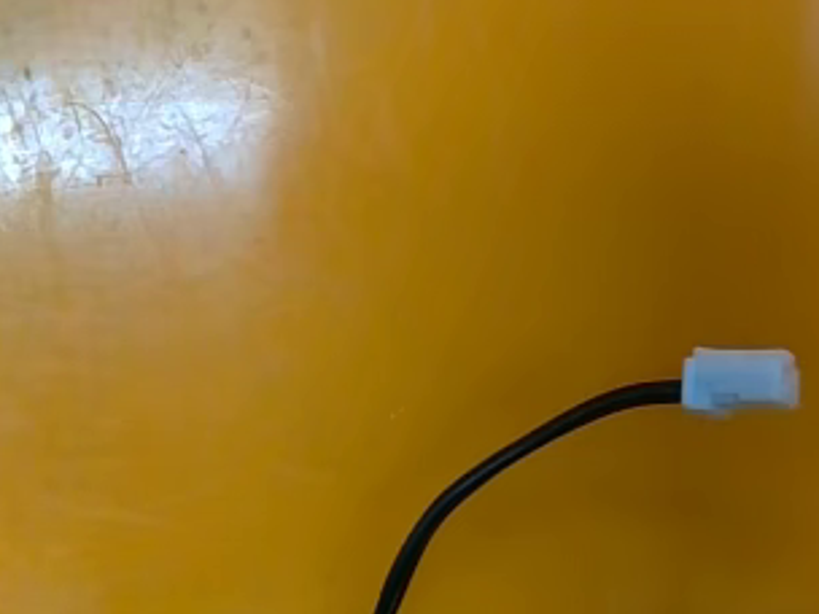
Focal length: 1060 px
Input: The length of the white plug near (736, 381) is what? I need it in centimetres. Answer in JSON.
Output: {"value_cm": 1.2}
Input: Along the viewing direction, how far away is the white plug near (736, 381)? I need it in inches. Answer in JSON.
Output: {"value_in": 4.3}
